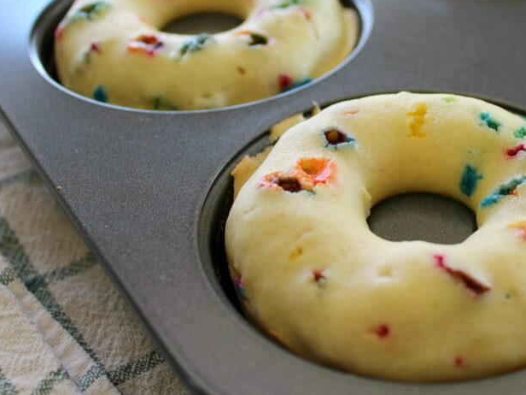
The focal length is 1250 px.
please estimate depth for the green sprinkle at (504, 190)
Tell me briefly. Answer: Looks like 25 cm.
